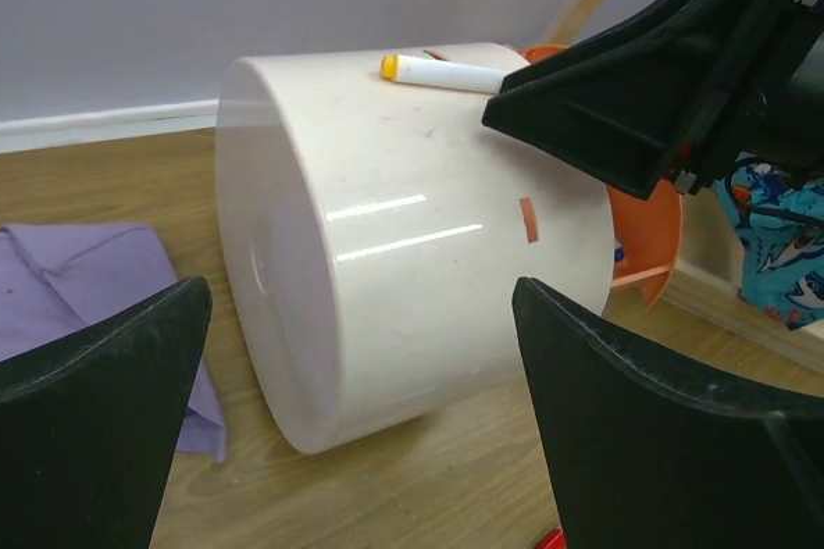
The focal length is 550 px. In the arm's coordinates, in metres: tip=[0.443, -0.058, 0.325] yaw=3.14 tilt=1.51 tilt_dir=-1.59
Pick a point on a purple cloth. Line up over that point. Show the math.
Purple cloth: pixel (20, 285)
Where the gripper would land: (241, 492)
Gap right in the picture: about -0.171 m
Gap up in the picture: about 0.113 m
Picture right, in the arm's axes = (cos(yaw), sin(yaw)) = (cos(3.14), sin(3.14)) = (-1.000, 0.002)
Picture up, in the arm's axes = (-sin(yaw), cos(yaw)) = (-0.002, -1.000)
Move = gap right * picture right + gap up * picture up = -0.171 * (-1.000, 0.002) + 0.113 * (-0.002, -1.000) = (0.171, -0.113) m
New position = tip + move = (0.443, -0.058) + (0.171, -0.113) = (0.614, -0.171) m
Length of the move = sqrt(0.171^2 + (-0.113)^2) = 0.205 m
Already lined up (within 0.02 m)? 0.205 >= 0.02, so no
